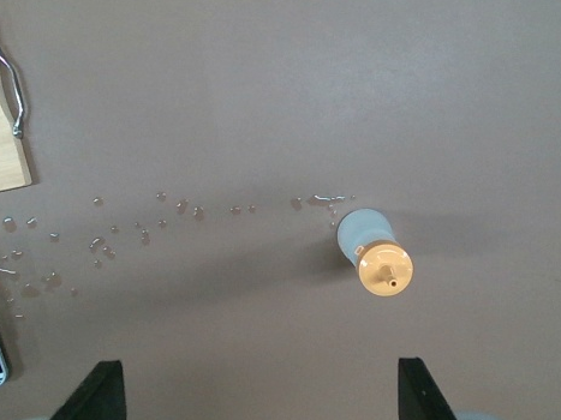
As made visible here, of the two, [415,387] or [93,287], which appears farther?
[93,287]

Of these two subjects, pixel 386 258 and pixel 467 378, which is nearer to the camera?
pixel 386 258

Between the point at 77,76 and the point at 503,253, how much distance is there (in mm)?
600

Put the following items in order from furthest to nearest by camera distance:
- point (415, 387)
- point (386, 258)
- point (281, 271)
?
1. point (281, 271)
2. point (386, 258)
3. point (415, 387)

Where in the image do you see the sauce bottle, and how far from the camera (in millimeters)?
(376,255), 449 millimeters

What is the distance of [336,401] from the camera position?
0.65 meters

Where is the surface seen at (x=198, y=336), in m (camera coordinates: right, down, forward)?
(-0.111, 0.173, 0.642)

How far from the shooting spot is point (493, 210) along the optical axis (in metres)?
0.60

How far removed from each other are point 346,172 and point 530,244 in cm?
26.3

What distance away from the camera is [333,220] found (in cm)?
60.9

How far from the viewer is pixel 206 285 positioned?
0.63 meters

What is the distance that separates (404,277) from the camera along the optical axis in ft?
1.47

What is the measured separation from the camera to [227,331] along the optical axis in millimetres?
640

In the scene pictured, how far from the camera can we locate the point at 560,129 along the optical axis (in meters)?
0.58

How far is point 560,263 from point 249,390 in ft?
1.50

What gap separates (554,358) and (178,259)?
0.53 meters

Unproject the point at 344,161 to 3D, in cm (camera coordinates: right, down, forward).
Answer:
(8.2, -6.3, 59.6)

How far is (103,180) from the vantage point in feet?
2.01
